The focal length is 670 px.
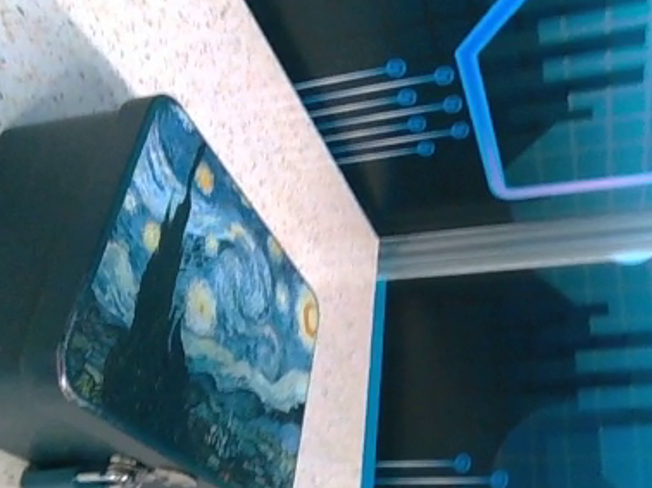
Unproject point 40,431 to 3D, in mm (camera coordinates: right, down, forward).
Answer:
(-99, 66, 243)

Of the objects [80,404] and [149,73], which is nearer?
[80,404]

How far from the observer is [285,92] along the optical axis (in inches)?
23.04

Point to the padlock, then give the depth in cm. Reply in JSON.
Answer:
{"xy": [106, 478], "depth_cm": 27.3}

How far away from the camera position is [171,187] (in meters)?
0.271

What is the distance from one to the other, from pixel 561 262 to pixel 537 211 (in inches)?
2.73

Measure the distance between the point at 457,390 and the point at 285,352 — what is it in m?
0.438

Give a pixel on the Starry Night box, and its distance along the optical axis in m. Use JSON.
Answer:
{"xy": [188, 318], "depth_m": 0.271}

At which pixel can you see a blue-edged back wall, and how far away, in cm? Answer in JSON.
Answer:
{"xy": [378, 378], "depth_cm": 77.2}

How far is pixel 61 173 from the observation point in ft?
0.865

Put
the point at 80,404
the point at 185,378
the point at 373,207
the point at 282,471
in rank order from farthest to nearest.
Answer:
1. the point at 373,207
2. the point at 282,471
3. the point at 185,378
4. the point at 80,404

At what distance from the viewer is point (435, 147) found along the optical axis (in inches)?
26.98

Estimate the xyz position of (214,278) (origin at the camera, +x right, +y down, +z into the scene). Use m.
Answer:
(-0.046, 0.015, 0.293)

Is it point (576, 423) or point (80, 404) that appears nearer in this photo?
point (80, 404)

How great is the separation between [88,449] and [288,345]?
0.121m

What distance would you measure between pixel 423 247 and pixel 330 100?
0.817 ft

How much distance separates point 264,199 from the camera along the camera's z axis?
52.2 centimetres

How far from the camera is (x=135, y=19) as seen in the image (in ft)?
1.296

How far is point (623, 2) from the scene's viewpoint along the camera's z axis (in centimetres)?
51.5

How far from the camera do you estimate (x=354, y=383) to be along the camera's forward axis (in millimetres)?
670
